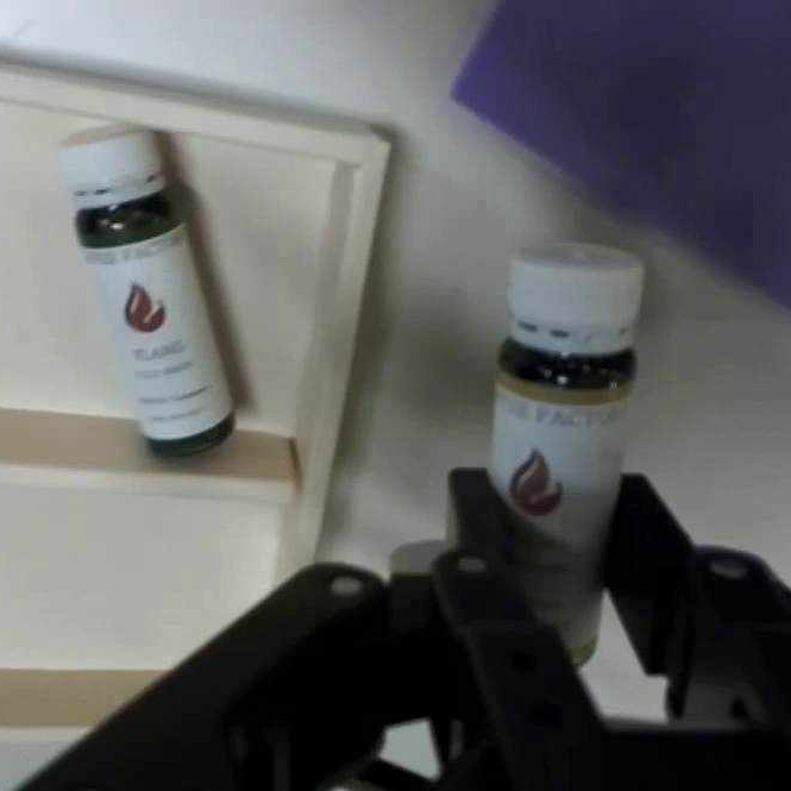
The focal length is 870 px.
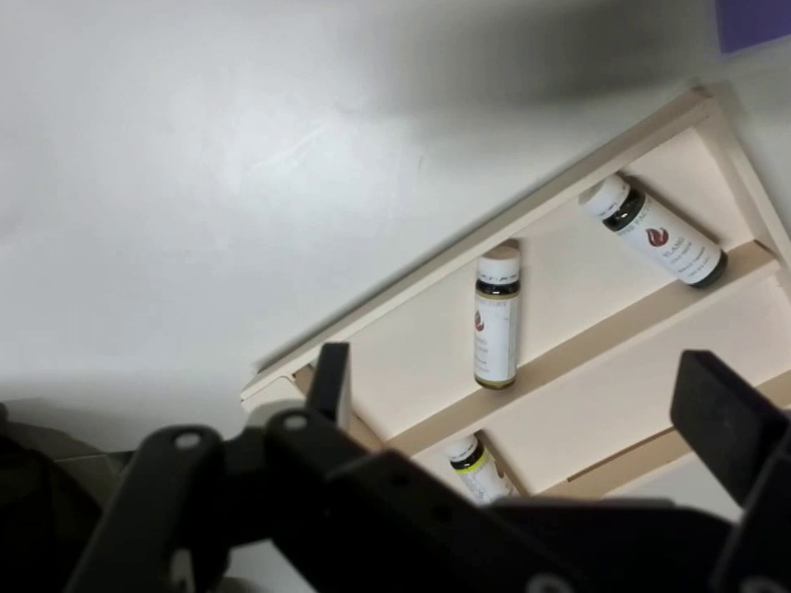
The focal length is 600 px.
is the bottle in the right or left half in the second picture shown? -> right
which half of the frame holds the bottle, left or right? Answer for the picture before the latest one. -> left
